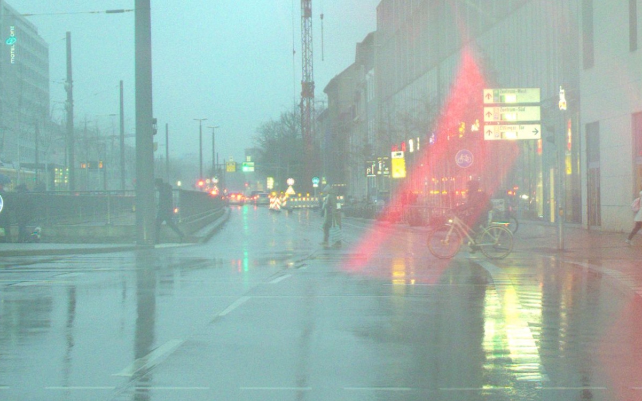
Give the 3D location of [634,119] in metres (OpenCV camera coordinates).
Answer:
(9.63, -2.46, 56.02)

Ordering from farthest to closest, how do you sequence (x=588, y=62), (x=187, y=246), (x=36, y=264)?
1. (x=588, y=62)
2. (x=187, y=246)
3. (x=36, y=264)

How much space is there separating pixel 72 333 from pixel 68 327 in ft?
0.72

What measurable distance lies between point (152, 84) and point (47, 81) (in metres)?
6.14

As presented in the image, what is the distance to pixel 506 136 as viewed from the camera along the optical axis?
2235 inches

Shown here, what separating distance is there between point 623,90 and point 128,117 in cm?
2143

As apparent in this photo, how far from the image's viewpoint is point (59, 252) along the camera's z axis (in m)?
39.8

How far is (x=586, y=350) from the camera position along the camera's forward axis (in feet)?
185

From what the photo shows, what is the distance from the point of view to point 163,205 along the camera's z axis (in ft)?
150

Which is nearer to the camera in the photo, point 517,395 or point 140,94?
point 140,94

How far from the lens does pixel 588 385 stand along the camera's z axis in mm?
56195

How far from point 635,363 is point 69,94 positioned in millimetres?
23378

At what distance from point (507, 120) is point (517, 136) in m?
0.61

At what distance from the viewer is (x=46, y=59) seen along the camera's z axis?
1560 inches

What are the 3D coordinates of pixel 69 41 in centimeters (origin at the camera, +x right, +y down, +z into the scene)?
(-544, -341, 3971)

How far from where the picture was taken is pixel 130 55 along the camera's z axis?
39772mm

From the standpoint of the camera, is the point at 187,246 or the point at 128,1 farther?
the point at 187,246

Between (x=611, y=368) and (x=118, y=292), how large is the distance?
21322 millimetres

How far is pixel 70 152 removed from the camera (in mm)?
39829

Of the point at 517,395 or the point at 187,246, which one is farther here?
the point at 517,395

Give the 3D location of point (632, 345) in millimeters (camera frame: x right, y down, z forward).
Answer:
(9590, 4445, 56156)

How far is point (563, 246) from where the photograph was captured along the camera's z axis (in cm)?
5666

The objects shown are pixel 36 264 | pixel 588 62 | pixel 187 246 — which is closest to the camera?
pixel 36 264
